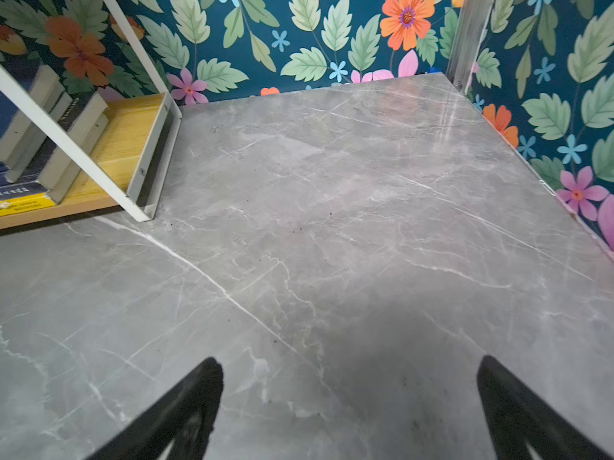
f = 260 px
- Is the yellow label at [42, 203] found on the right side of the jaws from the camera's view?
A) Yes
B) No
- B) No
